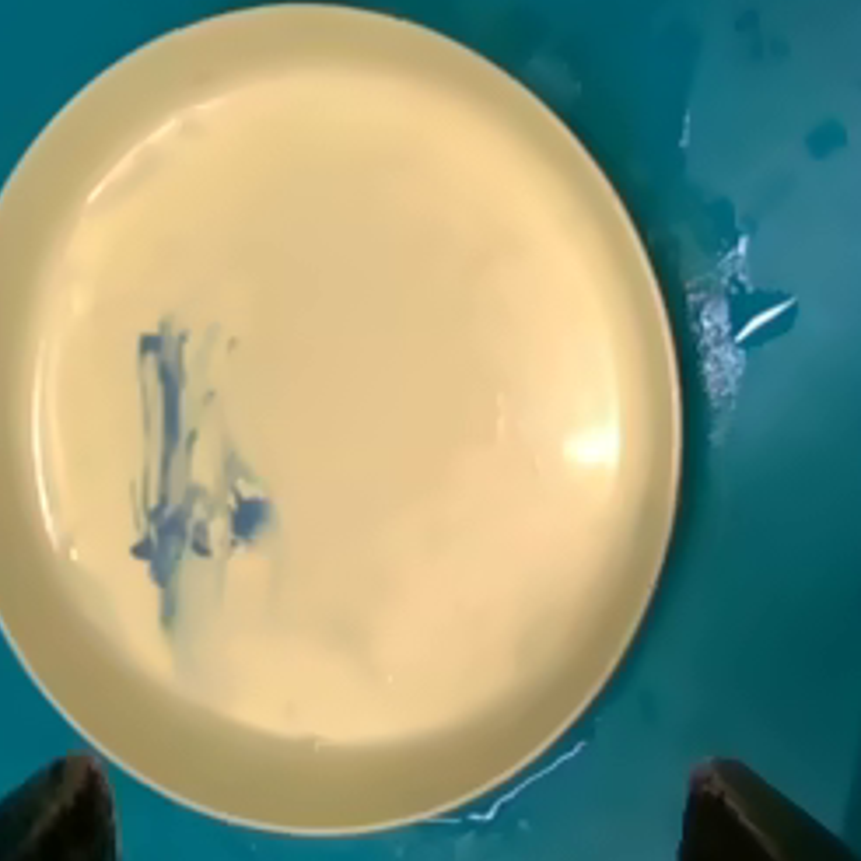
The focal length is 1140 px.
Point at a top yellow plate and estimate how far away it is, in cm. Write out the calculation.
Pixel: (313, 421)
Edge pixels: (313, 8), (313, 831)
Apparent span = 831 − 8 = 823 px
Actual span ≈ 18.8 cm
Depth = focal length × actual span ÷ apparent span = 1140 × 18.8 ÷ 823 = 26.0 cm
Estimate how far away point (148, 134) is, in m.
0.281
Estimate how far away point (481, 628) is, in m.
0.255
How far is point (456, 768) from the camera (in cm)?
24.9
